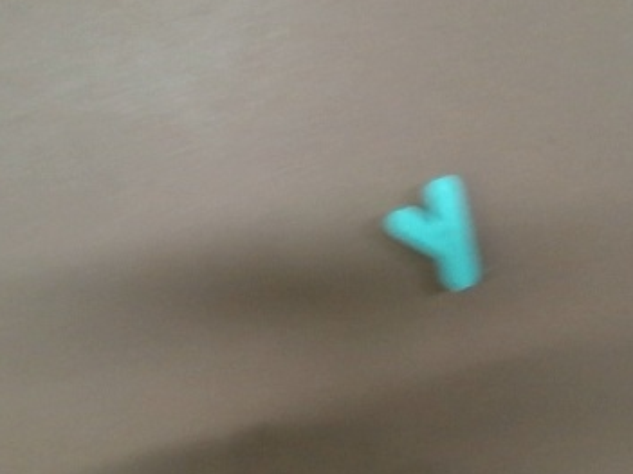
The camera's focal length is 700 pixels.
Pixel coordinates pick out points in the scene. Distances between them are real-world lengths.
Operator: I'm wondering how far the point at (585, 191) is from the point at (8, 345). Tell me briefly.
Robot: 18.3 cm
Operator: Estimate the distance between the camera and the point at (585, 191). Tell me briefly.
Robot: Roughly 22.0 cm from the viewpoint.
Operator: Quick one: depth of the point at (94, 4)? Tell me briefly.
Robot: Its depth is about 20.1 cm.
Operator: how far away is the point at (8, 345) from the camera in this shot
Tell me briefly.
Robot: The camera is 20.8 cm from the point at (8, 345).
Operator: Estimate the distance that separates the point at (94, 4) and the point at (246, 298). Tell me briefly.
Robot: ~9.4 cm
